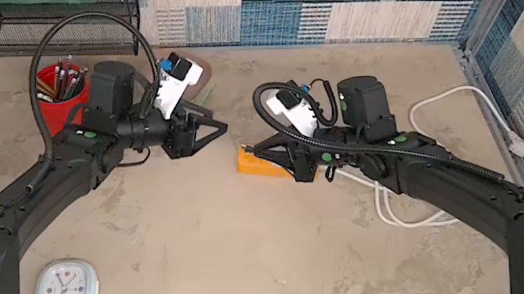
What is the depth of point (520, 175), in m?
1.06
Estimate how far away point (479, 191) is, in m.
0.55
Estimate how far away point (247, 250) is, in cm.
92.6
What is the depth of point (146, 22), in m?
1.21
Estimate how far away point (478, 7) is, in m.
1.19
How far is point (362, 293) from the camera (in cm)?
86.9
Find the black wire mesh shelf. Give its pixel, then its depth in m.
(87, 1), 0.951 m
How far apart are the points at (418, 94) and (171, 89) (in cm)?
64.7
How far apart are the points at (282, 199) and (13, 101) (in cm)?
62.4
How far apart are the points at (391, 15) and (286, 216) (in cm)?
56.5
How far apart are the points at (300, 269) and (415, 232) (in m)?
0.22
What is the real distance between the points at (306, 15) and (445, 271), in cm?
61.8
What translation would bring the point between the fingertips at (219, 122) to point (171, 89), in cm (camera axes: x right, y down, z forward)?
-7.1, -5.2, -7.7
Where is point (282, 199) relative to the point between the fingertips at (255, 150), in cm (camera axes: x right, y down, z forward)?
6.4, 10.6, 12.9
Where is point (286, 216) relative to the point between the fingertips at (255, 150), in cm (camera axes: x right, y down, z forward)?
6.9, 13.4, 10.9
